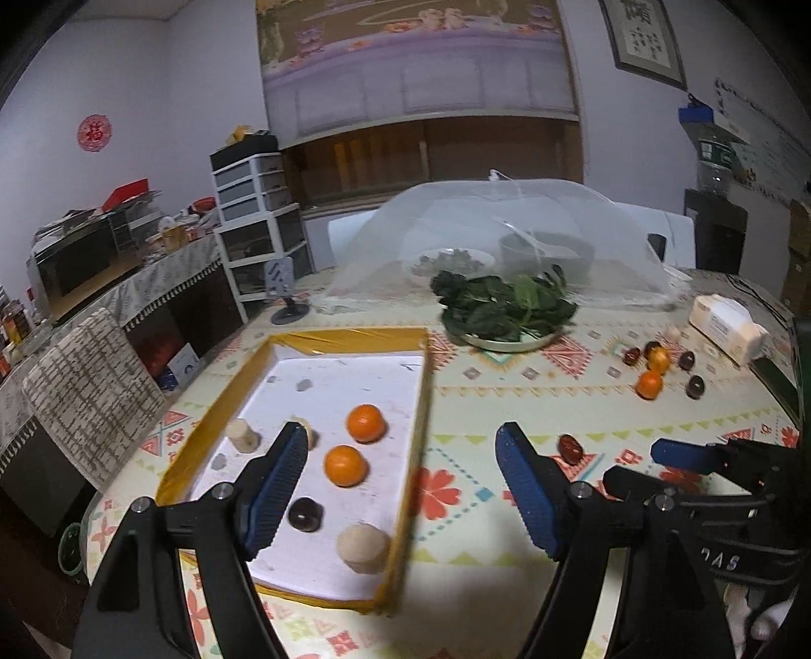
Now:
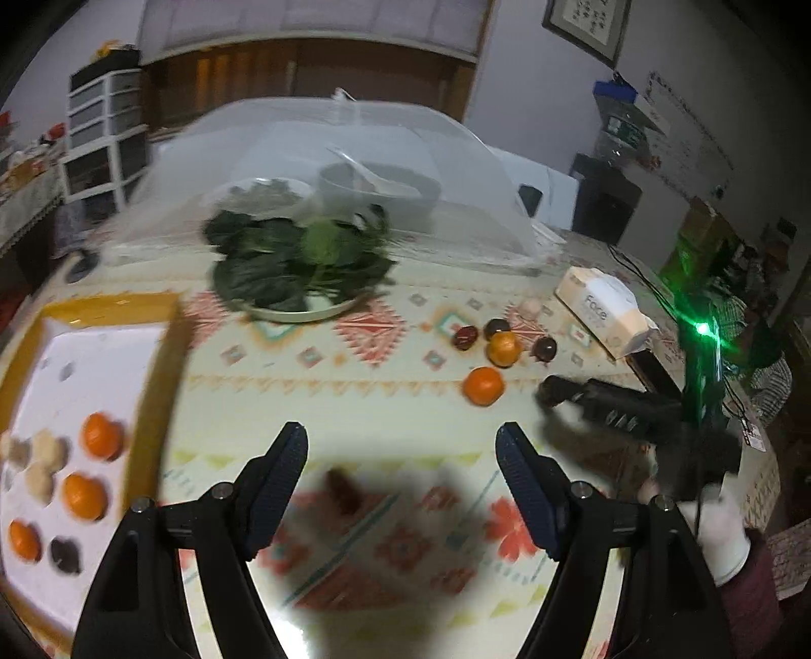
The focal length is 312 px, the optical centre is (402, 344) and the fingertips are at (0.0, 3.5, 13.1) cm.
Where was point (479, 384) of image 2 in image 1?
[647, 381]
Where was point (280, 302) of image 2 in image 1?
[504, 336]
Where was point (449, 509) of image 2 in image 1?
[638, 463]
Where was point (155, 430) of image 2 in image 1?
[421, 420]
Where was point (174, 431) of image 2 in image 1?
[432, 422]
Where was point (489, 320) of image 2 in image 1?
[646, 343]
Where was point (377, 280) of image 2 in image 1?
[566, 320]
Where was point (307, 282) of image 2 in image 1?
[519, 322]
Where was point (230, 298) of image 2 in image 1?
[462, 334]
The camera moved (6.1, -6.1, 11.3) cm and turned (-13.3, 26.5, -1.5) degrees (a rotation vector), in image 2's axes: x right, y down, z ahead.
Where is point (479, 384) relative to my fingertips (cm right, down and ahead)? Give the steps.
Match in image 1: (647, 381)
Lens distortion: too large to triangulate
Depth ≈ 24.8 cm
Right of the camera = (x - centre x) · depth / focal length = (479 - 402) · 24.8 / 312 = 6.1 cm
Down from the camera = (y - centre y) · depth / focal length = (384 - 344) · 24.8 / 312 = 3.2 cm
From the fingertips = (right, down, depth) - fingertips = (6.1, 3.2, 24.8) - (0.0, 3.5, 13.1) = (6.1, -0.3, 11.7) cm
Would closing now pinch that exact spot? no
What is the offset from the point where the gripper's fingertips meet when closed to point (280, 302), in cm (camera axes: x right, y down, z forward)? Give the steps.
Match in image 1: (504, 336)
Lens distortion: too large to triangulate
Depth ≈ 27.1 cm
Right of the camera ≈ -11.3 cm
Down from the camera ≈ -3.9 cm
From the fingertips = (right, down, depth) - fingertips = (-11.3, -3.9, 27.1) - (0.0, 3.5, 13.1) = (-11.3, -7.4, 14.0) cm
Would closing now pinch that exact spot? no
